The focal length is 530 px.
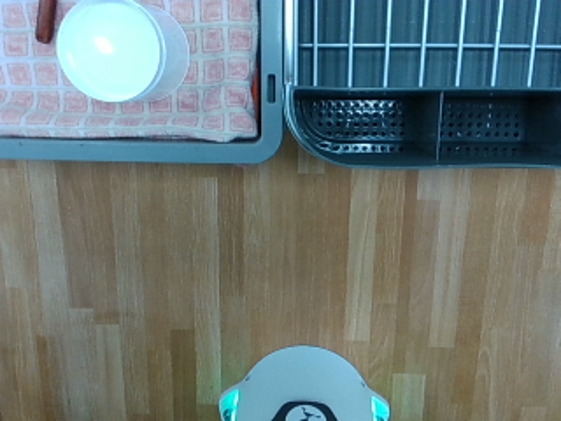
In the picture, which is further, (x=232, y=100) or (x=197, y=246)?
(x=197, y=246)

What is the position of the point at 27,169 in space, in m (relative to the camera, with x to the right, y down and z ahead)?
(-0.262, -0.040, 0.539)

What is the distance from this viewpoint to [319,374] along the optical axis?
571mm

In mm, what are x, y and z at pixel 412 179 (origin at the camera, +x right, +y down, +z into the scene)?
(122, -29, 532)

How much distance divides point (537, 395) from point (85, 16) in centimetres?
58.3

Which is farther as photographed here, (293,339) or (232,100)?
(293,339)

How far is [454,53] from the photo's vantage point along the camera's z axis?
0.464m

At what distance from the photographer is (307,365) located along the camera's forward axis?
1.883ft

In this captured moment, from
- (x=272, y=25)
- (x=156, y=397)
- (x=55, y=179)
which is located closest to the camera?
(x=272, y=25)

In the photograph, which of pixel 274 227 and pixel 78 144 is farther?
pixel 274 227

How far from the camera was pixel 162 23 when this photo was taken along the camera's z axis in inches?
14.10

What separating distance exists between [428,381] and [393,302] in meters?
0.106

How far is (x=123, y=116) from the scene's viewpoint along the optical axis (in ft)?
1.391

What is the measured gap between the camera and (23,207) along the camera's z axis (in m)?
0.551

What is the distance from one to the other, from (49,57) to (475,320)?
0.478 metres

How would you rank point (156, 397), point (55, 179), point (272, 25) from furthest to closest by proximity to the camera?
1. point (156, 397)
2. point (55, 179)
3. point (272, 25)

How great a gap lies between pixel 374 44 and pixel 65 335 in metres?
0.440

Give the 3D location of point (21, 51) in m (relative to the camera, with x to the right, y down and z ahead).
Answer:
(-0.208, -0.123, 0.420)

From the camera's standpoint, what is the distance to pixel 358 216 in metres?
0.544

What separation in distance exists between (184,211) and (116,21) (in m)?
0.239

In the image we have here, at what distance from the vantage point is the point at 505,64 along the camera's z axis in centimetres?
46.2

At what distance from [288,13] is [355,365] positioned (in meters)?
0.382

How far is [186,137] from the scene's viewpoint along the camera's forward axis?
16.25 inches
